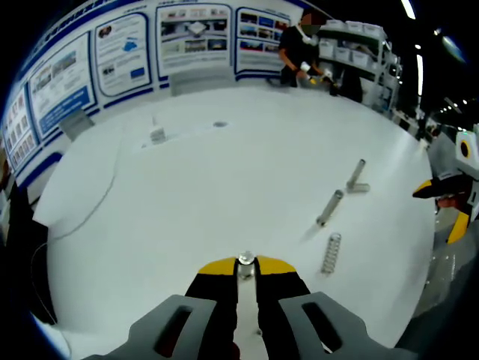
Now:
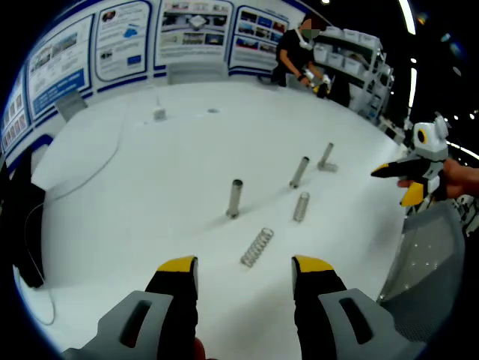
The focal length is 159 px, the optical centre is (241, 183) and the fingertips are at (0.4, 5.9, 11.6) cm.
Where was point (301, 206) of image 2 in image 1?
[331, 251]
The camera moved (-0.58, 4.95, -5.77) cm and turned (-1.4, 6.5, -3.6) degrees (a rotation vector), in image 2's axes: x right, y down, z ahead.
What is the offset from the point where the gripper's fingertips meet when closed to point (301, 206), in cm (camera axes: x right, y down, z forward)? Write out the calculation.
Match in image 1: (331, 251)
Lens distortion: too large to triangulate
Estimated depth ~ 22.3 cm
Right of the camera ~ 8.8 cm
Down from the camera ~ 3.4 cm
Offset = (right, down, depth) - fingertips = (8.8, 3.4, 22.3) - (0.4, 5.9, 11.6) = (8.4, -2.5, 10.7) cm
Would the fingertips close on that exact spot? no
